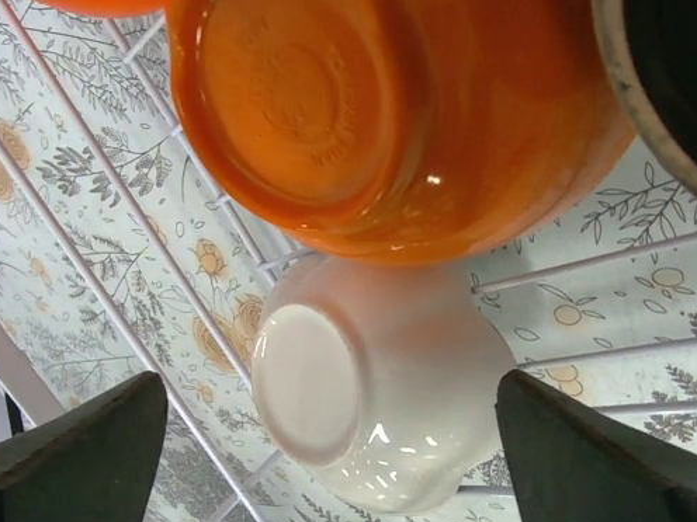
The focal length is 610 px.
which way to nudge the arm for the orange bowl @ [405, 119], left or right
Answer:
Easy: right.
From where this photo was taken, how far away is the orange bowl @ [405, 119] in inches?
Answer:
Its depth is about 4.2 inches.
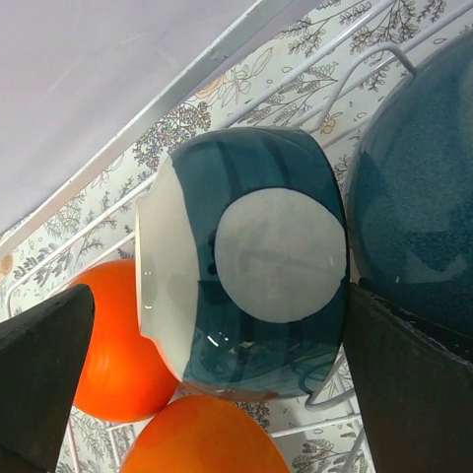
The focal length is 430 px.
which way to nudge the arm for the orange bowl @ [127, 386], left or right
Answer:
Easy: left.
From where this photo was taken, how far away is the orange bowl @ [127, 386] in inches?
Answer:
Its depth is about 10.0 inches.
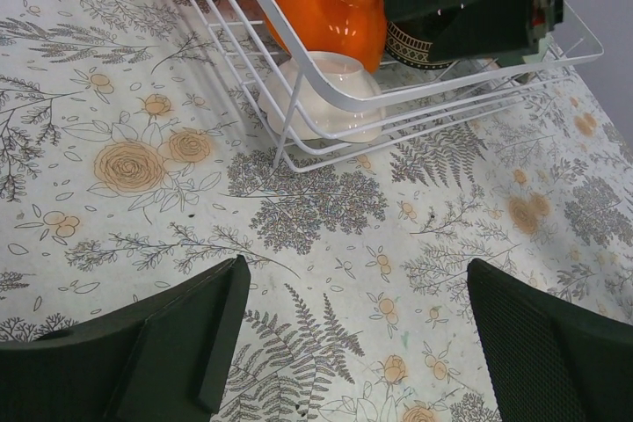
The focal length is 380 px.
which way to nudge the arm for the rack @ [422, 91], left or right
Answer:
Easy: right.
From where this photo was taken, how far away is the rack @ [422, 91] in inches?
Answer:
Its depth is about 8.9 inches.
